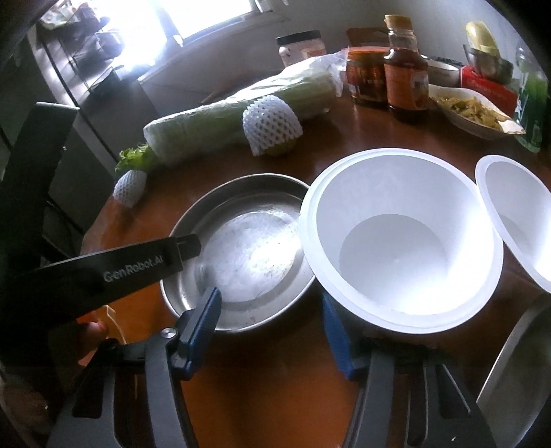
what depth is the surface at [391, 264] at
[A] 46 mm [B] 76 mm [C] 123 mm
C
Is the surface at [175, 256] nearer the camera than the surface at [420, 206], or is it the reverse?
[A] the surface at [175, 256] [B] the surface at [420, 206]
A
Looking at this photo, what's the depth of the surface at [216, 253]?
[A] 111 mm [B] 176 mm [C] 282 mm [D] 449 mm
B
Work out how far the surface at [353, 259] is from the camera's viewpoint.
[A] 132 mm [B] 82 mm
A
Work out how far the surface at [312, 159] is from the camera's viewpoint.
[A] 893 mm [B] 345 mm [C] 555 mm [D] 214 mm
D
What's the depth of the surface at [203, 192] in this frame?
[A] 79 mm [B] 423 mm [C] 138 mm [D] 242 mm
D
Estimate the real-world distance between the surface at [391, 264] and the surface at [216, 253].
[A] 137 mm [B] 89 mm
A
